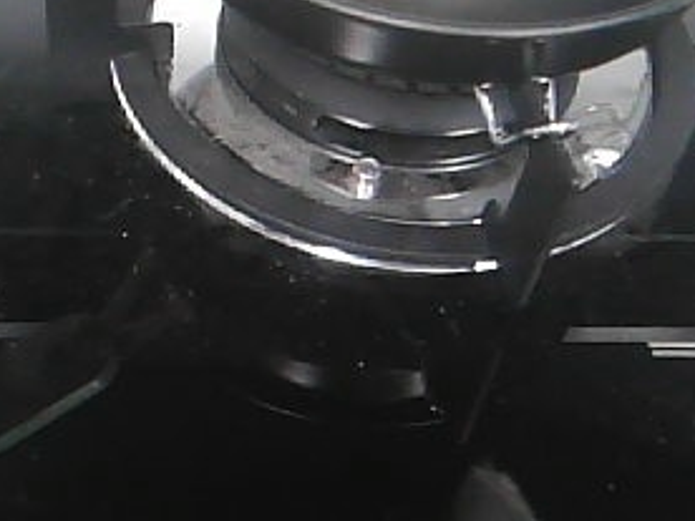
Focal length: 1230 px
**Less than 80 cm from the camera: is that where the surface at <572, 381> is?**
Yes

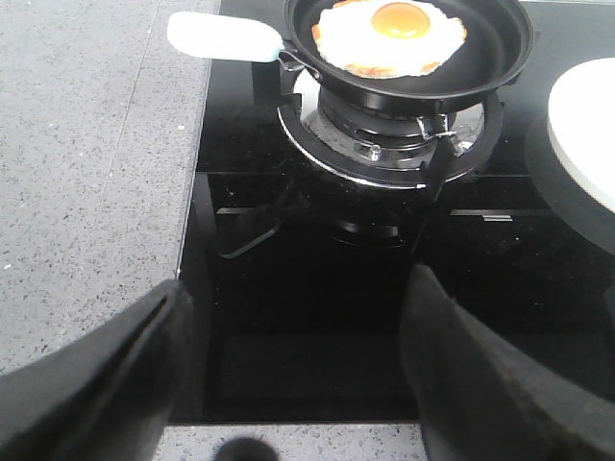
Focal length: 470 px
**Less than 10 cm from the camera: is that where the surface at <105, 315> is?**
No

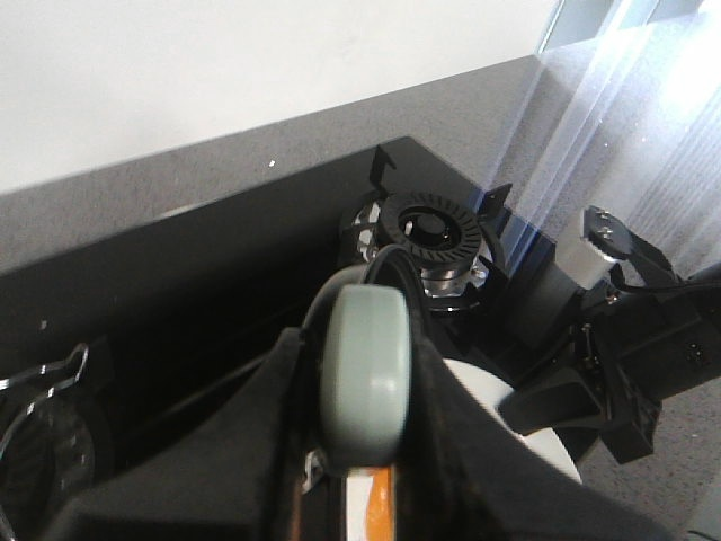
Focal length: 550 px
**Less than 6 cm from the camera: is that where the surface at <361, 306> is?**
No

